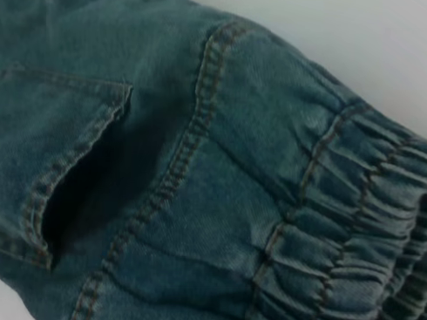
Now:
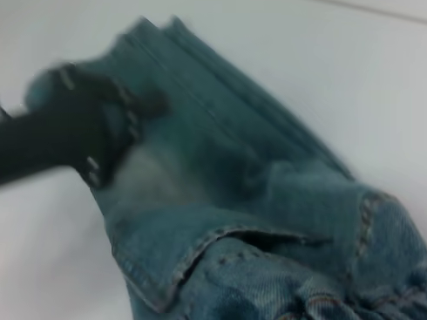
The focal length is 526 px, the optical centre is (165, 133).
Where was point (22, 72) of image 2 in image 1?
out of view
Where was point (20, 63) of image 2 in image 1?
out of view
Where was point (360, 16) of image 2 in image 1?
out of view
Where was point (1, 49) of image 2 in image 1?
out of view
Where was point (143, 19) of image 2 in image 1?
out of view
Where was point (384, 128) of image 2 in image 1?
out of view
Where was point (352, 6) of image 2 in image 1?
out of view
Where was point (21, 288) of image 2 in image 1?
out of view
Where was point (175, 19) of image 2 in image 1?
out of view
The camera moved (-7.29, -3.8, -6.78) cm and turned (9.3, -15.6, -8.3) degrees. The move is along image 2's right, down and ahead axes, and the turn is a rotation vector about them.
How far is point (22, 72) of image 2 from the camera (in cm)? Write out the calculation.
Match in image 1: out of view, so can't triangulate
Depth ≈ 64.1 cm
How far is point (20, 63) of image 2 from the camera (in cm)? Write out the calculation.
Match in image 1: out of view, so can't triangulate
Depth ≈ 65.5 cm
